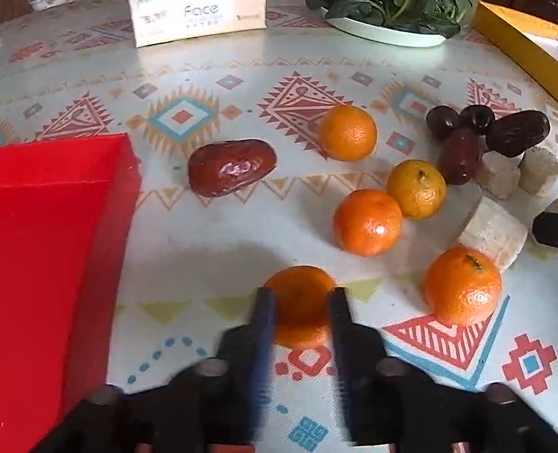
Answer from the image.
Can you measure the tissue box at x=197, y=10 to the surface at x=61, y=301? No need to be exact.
290 mm

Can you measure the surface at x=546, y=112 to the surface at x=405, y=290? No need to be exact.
290 mm

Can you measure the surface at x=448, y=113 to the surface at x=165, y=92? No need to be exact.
217 mm

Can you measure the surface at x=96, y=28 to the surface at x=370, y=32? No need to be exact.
339 mm

